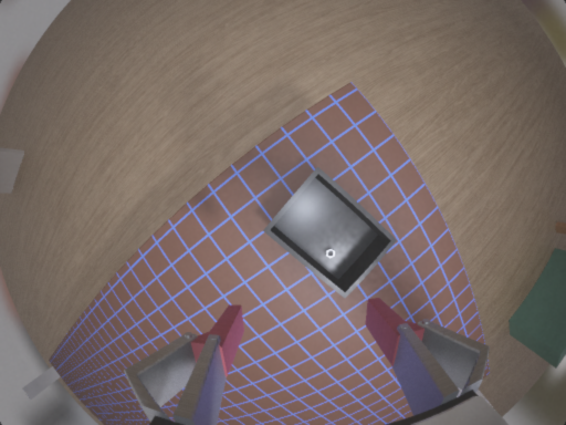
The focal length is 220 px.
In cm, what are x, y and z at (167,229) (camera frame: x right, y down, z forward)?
(-20.1, 3.0, 34.5)

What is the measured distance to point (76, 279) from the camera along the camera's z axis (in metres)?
1.060

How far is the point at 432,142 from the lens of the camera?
87.1 centimetres

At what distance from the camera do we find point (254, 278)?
34.0 centimetres

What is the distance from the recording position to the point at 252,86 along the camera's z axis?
90.7 centimetres

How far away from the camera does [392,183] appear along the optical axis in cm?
31.7

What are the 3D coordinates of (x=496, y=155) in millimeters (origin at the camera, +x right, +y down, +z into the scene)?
(1294, -344, 839)

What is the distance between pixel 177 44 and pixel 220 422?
1689mm

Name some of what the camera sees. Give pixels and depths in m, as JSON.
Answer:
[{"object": "bin", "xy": [329, 229], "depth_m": 0.325}]

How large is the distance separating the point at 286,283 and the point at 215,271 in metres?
0.121

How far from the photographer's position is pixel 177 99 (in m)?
0.931

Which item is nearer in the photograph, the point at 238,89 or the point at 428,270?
the point at 428,270

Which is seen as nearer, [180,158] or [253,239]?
[253,239]

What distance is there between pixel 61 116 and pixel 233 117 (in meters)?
1.613

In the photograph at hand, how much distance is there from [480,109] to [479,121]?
0.311 feet

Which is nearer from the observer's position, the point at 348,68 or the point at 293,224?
the point at 293,224

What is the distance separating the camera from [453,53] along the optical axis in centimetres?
80.9

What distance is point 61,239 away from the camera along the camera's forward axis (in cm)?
105.0
